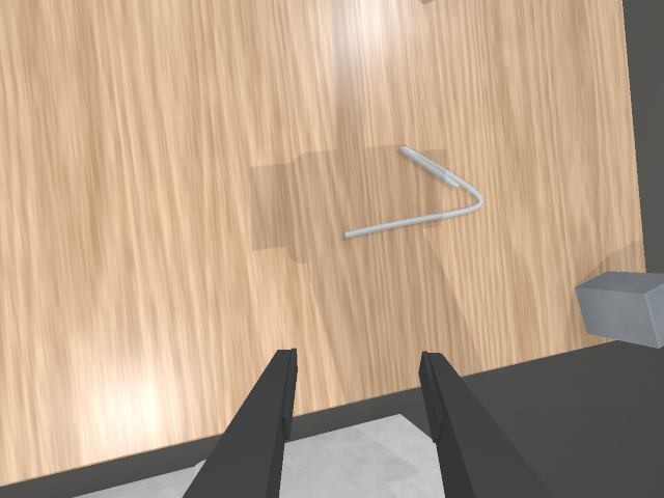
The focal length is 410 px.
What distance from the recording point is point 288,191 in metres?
0.323

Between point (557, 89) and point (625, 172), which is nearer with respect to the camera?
point (557, 89)

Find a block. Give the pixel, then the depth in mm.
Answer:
(625, 307), 367 mm

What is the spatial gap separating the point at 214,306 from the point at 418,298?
0.566 ft

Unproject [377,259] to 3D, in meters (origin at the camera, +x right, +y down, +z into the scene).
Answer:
(0.038, 0.009, 0.346)

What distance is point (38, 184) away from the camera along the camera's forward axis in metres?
0.271

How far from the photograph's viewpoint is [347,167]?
338mm

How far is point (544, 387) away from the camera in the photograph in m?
1.264

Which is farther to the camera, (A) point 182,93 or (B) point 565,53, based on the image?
(B) point 565,53

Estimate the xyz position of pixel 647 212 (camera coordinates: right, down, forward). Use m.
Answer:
(0.509, -0.059, 0.655)

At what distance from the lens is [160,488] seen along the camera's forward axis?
34.39 inches

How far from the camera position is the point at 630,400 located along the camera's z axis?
137.5 centimetres

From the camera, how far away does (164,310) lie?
0.965 feet

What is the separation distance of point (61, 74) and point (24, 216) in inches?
3.91

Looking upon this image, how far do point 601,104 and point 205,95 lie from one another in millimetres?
397

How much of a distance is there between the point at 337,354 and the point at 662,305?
28.3 centimetres

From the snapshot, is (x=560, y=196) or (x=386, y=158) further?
(x=560, y=196)

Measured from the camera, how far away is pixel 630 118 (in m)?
0.438
